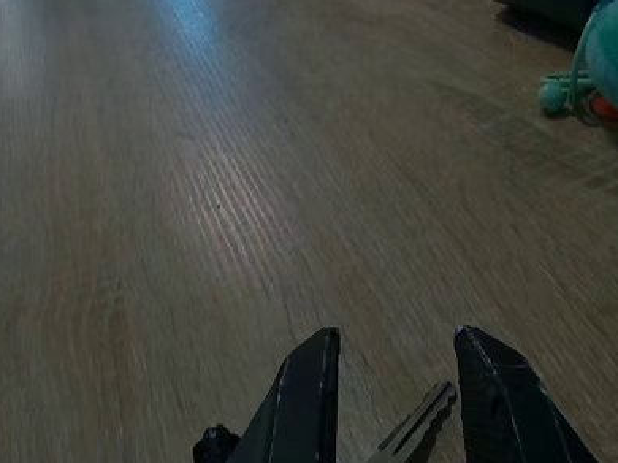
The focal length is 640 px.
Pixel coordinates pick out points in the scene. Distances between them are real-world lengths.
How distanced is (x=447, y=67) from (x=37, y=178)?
20.4 cm

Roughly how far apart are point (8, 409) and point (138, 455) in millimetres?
52

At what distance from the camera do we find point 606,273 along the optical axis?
190mm

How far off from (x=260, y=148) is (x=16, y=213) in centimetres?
11.1

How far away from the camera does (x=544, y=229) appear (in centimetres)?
21.1

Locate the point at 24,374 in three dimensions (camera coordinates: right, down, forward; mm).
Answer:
(-91, 46, 207)

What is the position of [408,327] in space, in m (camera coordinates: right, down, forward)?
(0.030, 0.029, 0.189)

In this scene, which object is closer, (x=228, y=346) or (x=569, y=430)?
(x=569, y=430)

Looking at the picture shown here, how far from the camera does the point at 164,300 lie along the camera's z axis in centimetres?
22.0

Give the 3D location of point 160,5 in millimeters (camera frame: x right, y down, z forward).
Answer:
(-106, -163, 478)

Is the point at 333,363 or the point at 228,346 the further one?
the point at 228,346

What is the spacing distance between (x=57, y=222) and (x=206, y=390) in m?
0.127

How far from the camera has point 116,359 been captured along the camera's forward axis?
0.668 feet

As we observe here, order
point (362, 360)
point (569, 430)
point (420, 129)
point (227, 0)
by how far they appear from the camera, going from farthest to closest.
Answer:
point (227, 0) > point (420, 129) > point (362, 360) > point (569, 430)

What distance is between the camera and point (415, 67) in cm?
32.1

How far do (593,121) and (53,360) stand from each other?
0.726 feet

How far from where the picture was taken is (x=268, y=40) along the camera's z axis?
387 millimetres

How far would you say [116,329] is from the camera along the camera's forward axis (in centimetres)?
21.5

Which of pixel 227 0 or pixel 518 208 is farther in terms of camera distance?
pixel 227 0

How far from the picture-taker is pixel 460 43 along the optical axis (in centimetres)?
33.2

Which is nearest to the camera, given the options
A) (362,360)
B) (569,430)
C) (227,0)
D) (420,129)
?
(569,430)

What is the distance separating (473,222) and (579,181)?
1.72 inches

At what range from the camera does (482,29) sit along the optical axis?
0.341 meters
